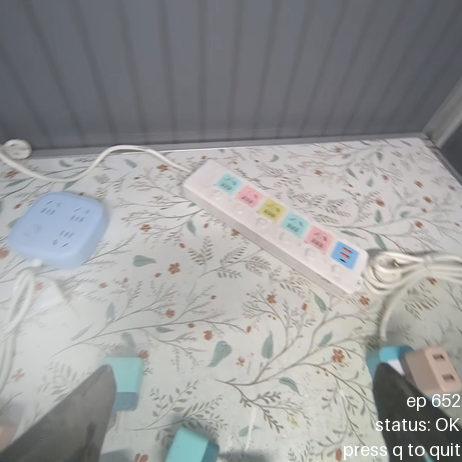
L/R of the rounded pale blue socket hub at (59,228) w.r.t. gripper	Left.
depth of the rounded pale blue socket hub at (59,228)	34.8 cm.
